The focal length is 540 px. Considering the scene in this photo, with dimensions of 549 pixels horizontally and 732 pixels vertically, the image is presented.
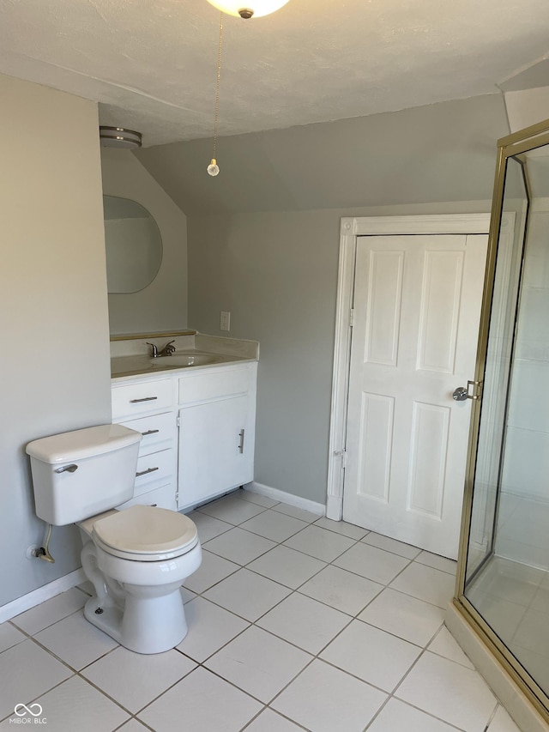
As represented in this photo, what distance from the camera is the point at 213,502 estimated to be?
3.36 meters

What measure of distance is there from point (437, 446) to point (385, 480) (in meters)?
0.37

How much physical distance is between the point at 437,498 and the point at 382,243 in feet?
4.40

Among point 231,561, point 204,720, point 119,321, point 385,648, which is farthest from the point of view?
point 119,321

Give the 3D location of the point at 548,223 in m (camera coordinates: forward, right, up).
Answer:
(2.14, 1.08, 0.56)

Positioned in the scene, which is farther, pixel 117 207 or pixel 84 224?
pixel 117 207

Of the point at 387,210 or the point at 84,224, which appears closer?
the point at 84,224

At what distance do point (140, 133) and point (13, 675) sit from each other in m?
2.39

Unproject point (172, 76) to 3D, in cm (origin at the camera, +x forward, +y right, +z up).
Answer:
(191, -36, 101)

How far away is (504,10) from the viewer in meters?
1.39

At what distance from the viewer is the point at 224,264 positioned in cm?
344

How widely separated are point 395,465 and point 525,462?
0.74 meters

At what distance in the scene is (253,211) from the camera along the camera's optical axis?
325 centimetres

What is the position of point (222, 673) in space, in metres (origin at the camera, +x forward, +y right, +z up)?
(1.94, -0.19, -1.10)

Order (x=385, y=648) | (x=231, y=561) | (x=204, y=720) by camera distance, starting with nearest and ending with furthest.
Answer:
1. (x=204, y=720)
2. (x=385, y=648)
3. (x=231, y=561)

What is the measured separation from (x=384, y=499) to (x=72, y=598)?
1629 mm

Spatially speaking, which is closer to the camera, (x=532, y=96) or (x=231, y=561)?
(x=532, y=96)

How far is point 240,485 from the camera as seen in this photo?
346 centimetres

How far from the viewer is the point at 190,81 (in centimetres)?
195

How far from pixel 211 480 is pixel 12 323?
60.5 inches

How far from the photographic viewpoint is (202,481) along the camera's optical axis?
314cm

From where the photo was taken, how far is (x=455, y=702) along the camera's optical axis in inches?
72.9

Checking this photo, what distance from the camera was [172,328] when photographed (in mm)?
3602
